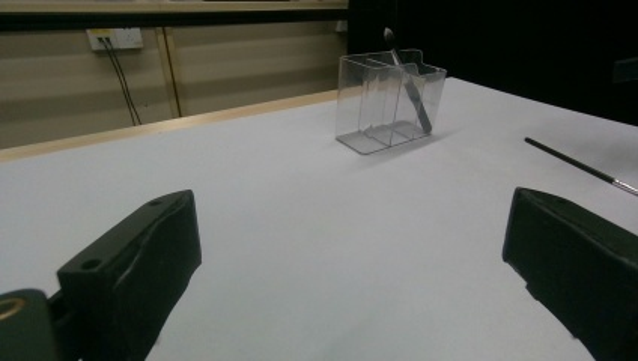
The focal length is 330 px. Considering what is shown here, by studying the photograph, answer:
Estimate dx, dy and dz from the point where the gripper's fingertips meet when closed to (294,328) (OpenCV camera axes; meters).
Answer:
(-0.024, 0.079, 0.077)

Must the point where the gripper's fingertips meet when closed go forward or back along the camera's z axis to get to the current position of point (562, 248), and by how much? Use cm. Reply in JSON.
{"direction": "back", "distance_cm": 4.1}

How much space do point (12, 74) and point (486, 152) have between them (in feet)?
4.68

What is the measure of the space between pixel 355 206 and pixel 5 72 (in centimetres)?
135.9

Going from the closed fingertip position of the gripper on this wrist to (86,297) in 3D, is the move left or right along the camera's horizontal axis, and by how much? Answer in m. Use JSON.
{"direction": "left", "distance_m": 0.049}

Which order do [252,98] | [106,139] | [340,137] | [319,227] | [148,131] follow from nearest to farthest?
[319,227] → [340,137] → [106,139] → [148,131] → [252,98]

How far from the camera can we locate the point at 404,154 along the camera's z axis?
38.9cm

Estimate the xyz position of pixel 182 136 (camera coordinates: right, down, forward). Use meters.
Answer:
(-0.171, -0.056, 0.406)

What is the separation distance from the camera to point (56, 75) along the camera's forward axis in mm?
1140

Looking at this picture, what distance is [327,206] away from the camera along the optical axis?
294 mm

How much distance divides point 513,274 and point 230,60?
1.52 meters

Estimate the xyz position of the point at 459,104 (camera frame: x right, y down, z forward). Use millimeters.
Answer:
(237, -129, 551)

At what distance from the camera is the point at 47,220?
0.26 metres

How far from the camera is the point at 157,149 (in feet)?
1.22

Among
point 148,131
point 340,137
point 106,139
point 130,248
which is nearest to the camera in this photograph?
point 130,248

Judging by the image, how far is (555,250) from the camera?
74mm

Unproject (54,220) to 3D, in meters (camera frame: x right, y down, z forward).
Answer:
(-0.215, 0.032, 0.263)

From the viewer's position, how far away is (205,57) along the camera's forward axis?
1435 mm

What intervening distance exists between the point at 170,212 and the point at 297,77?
70.11 inches

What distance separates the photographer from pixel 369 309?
0.20 m

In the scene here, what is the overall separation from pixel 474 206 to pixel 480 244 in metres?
0.05

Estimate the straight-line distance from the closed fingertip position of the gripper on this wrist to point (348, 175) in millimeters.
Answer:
229

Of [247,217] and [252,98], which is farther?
[252,98]

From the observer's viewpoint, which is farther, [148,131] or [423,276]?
[148,131]

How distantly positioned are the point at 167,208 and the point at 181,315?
0.15 meters

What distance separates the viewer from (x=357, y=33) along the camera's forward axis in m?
1.38

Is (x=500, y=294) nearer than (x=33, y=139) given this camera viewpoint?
Yes
